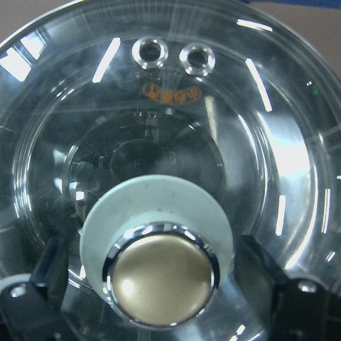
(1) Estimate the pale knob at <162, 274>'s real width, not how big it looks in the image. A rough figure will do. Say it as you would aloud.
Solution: Four centimetres
